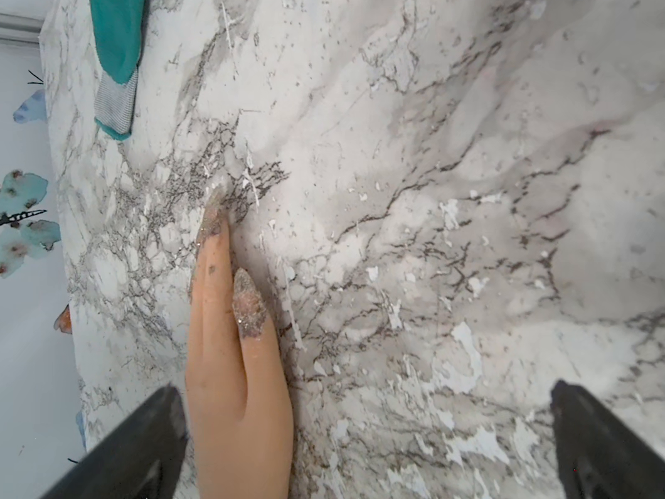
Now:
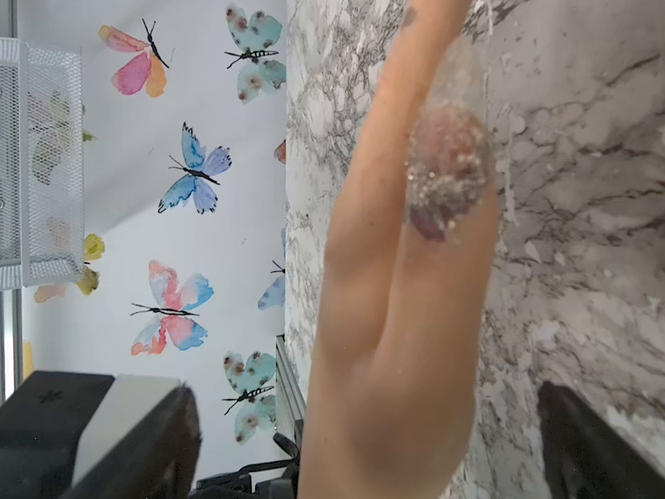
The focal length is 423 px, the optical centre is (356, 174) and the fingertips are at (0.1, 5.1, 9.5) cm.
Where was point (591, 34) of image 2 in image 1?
[320, 209]
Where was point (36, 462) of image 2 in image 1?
out of view
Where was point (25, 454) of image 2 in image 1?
out of view
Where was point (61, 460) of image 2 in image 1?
out of view
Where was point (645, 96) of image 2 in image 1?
[355, 250]
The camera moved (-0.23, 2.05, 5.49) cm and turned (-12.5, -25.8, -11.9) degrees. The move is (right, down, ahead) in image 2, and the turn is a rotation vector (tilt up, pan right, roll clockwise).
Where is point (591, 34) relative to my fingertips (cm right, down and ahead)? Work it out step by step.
In image 1: (320, 209)
Lens distortion: small, but non-square pixels can throw off triangulation
Depth ≈ 14.1 cm
Right of the camera ≈ 7.8 cm
Down from the camera ≈ -4.4 cm
Offset = (right, down, depth) − fingertips = (7.8, -4.4, 14.1) − (0.1, 5.1, 9.5) = (7.7, -9.5, 4.6) cm
Is that point where the fingertips would close? no
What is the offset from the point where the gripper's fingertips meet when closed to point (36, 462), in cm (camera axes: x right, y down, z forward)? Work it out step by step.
In image 1: out of view, so can't triangulate
Depth ≈ 9.7 cm
Right of the camera ≈ -7.4 cm
Down from the camera ≈ 6.2 cm
Offset = (right, down, depth) − fingertips = (-7.4, 6.2, 9.7) − (0.1, 5.1, 9.5) = (-7.5, 1.1, 0.2) cm
Is that point where the fingertips would close? no
